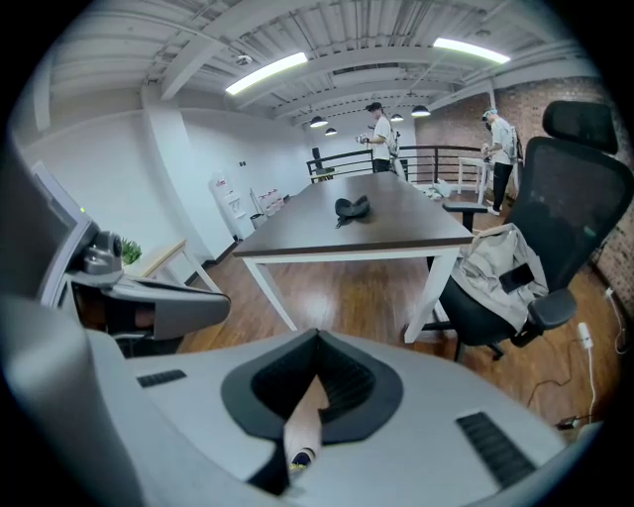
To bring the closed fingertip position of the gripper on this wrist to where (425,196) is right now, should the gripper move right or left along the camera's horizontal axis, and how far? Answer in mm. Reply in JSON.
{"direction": "right", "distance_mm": 486}

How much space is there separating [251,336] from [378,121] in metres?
2.83

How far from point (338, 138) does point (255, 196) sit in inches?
179.67

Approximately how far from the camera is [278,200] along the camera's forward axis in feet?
12.13

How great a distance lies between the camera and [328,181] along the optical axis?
1.30 meters

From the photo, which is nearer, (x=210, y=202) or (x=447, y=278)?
(x=447, y=278)

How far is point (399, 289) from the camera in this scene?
1.03m

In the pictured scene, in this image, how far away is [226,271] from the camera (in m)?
1.87

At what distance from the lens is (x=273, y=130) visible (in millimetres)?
3696

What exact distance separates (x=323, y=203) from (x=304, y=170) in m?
5.66

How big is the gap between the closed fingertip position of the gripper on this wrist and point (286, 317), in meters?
0.76

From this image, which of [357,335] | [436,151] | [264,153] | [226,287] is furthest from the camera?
[264,153]

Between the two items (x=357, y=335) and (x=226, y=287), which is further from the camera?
(x=226, y=287)

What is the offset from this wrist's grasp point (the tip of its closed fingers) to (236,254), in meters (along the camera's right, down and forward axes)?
(-0.293, -0.038, 0.422)

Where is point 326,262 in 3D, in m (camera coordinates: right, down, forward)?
(0.110, 0.121, 1.512)

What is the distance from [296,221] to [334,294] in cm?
75.6

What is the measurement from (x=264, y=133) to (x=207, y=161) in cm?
213.4

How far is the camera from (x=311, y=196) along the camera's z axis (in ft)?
3.06

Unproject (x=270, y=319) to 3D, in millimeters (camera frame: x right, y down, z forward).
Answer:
(-356, 547, 1111)

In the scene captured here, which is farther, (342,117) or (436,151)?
(342,117)

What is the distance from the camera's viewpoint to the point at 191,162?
160.3cm

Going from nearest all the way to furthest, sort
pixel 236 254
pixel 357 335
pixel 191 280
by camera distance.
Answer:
pixel 236 254
pixel 357 335
pixel 191 280

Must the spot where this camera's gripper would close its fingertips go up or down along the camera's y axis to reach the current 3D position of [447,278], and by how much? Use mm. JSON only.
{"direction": "down", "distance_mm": 38}

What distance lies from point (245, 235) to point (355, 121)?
236.17 inches

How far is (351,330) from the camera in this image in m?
0.89

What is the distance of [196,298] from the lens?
0.10 meters

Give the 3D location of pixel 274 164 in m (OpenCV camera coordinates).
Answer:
(-1.156, -2.456, 3.850)
